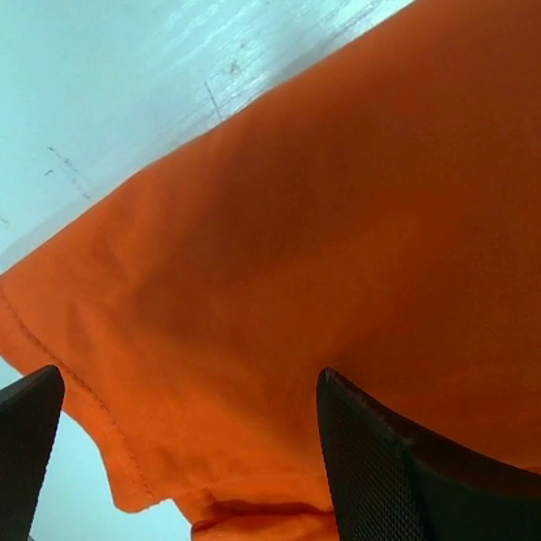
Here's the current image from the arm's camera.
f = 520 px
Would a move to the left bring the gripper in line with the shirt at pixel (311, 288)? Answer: nope
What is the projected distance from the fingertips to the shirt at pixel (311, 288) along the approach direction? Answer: about 1.0cm
